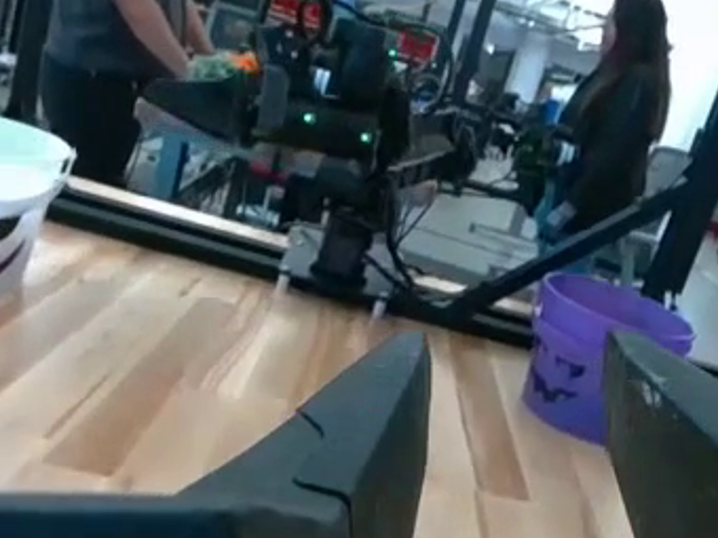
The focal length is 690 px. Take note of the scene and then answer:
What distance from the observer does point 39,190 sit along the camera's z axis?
22.15 inches

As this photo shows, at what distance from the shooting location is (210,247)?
0.780 m

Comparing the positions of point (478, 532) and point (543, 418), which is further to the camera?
point (543, 418)

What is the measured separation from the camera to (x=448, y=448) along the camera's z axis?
52.8 centimetres

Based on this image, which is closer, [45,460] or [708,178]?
[45,460]

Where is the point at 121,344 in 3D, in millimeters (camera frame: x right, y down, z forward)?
(-180, 58, 561)

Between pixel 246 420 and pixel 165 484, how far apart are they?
0.090 metres

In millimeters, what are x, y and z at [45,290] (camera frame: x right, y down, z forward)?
(-261, 17, 621)

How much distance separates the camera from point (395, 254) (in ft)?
2.597

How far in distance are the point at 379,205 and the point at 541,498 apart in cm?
36.3

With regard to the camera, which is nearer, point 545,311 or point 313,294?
point 545,311

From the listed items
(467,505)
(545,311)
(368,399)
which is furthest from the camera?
(545,311)

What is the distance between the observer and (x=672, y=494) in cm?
7.6

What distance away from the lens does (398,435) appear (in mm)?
77

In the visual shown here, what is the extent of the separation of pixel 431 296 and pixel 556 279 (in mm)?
165

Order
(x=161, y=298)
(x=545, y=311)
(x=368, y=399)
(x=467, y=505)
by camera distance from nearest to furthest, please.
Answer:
(x=368, y=399) < (x=467, y=505) < (x=545, y=311) < (x=161, y=298)

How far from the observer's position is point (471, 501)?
0.467 metres

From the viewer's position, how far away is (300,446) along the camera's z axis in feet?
0.229

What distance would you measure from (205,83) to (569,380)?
40.6cm

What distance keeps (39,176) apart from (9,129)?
10.5 cm

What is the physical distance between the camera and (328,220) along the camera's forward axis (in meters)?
0.771

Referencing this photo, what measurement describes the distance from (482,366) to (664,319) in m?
0.189

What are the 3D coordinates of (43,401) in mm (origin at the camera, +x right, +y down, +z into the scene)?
(-197, 84, 468)
